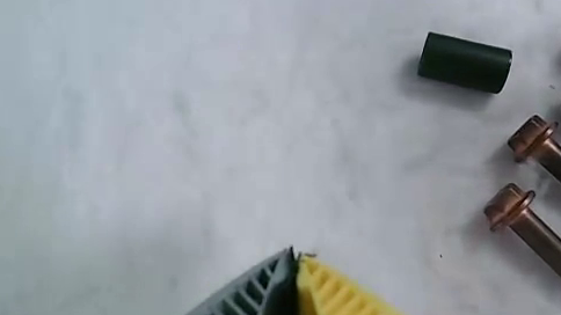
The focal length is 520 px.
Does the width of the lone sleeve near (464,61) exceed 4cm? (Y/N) N.
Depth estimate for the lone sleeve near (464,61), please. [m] 0.189m.
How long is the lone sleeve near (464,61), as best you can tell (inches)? 1.2in.
